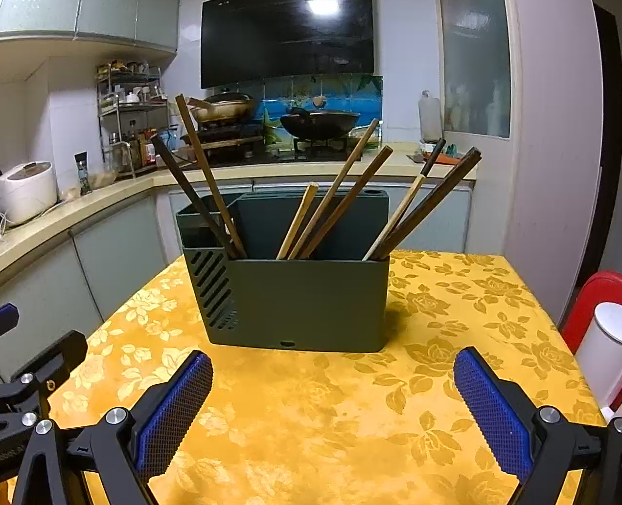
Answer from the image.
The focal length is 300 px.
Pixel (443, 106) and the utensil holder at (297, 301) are 53.7 in apart.
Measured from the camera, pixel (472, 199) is 35.5 in away.
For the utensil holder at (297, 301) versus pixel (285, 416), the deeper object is the utensil holder at (297, 301).
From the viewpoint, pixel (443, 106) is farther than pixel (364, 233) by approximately 36.6 in.
